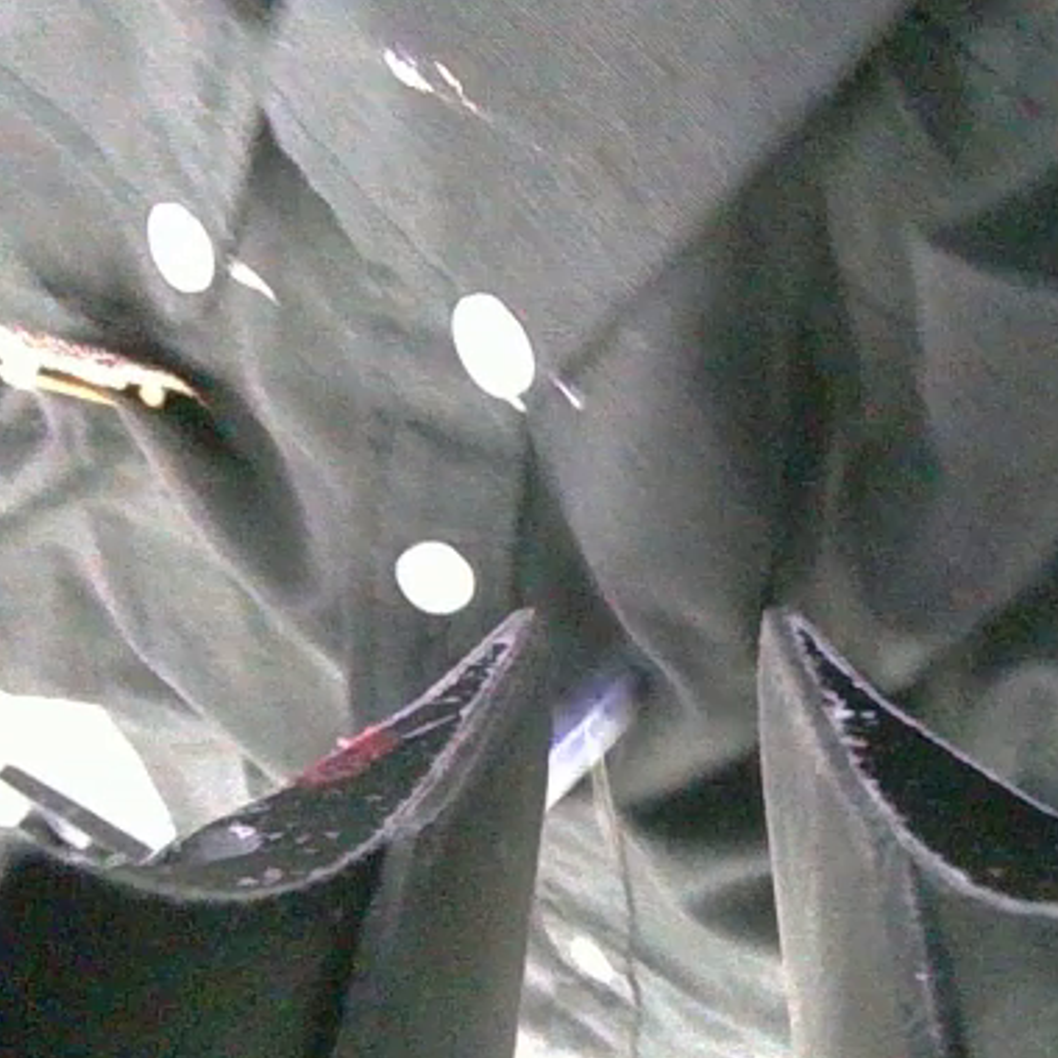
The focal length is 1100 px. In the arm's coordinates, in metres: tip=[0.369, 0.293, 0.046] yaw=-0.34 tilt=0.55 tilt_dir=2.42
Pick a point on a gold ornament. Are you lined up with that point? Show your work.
Gold ornament: at (57, 363)
Going straight down, the gripper lands at: (654, 622)
Error right in the picture ≈ -0.139 m
Error up in the picture ≈ -0.007 m (as if seen from straight overhead; perspective puts the point's pixel above the landing spot)
Picture right, in the arm's axes = (cos(yaw), sin(yaw)) = (cos(-0.34), sin(-0.34)) = (0.943, -0.333)
Picture up, in the arm's axes = (-sin(yaw), cos(yaw)) = (0.333, 0.943)
Move = error right × picture right + error up × picture up = -0.139 × (0.943, -0.333) + (-0.007) × (0.333, 0.943) = (-0.133, 0.040) m
Target = tip + move = (0.369, 0.293) + (-0.133, 0.040) = (0.236, 0.333) m
Distance to move = √((-0.133)² + 0.040²) = 0.139 m
Lined up (within 0.02 m)? 0.139 ≥ 0.02, so no
